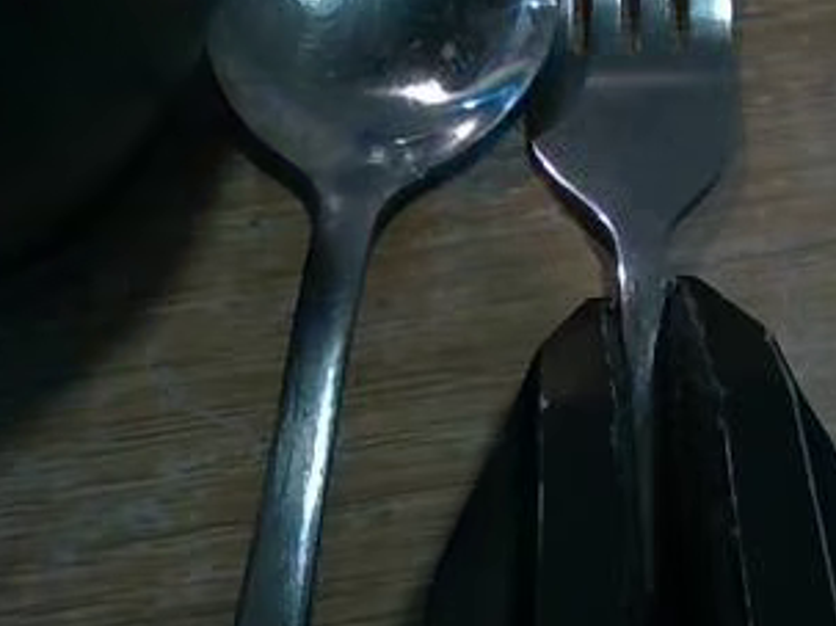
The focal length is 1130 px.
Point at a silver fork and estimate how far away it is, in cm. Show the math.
Position in the image: (638, 111)
Edges: (530, 141), (718, 175)
Size in the image = √((718 - 530)² + (175 - 141)²) = 191 px
Real size ≈ 1.8 cm
Distance from the camera = focal length · real size / size in the image = 1130 · 1.8 / 191 = 10.6 cm
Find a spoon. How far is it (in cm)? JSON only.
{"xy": [387, 15], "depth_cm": 11.3}
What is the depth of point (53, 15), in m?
0.076
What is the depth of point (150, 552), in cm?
10.4
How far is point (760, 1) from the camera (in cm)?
12.9
